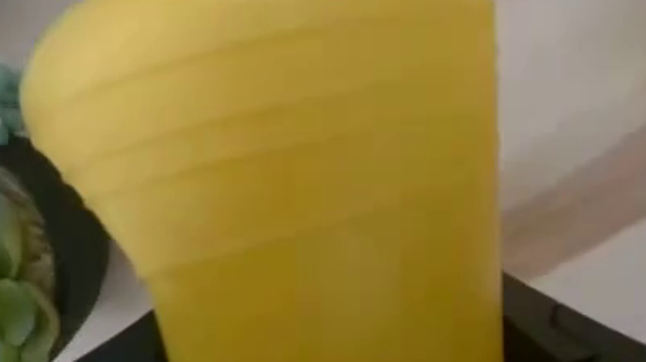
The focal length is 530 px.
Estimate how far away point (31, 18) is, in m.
0.230
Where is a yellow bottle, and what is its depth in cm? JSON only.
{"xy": [260, 83], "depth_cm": 5.4}
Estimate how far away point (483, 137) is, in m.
0.064
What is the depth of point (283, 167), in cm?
5.6
